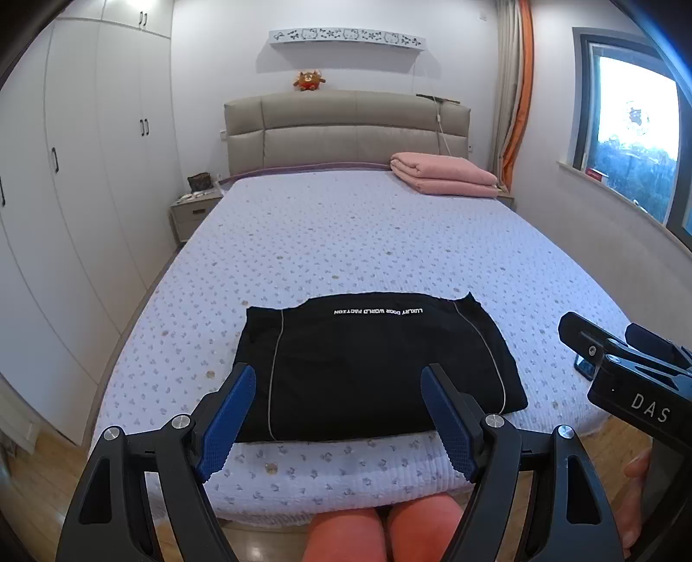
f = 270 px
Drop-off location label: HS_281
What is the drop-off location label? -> HS_281
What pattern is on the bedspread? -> It is white with a small scattered print.
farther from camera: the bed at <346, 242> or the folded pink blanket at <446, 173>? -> the folded pink blanket
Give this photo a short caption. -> Dark clothing laid out in a bedroom
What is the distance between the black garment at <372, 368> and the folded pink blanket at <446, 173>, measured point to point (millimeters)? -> 1447 millimeters
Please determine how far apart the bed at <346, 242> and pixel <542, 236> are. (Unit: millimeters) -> 1104 millimeters
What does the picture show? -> A gripper is held in front of a large bed with a black garment spread out near its foot, with white wardrobes on the left and a window on the right.
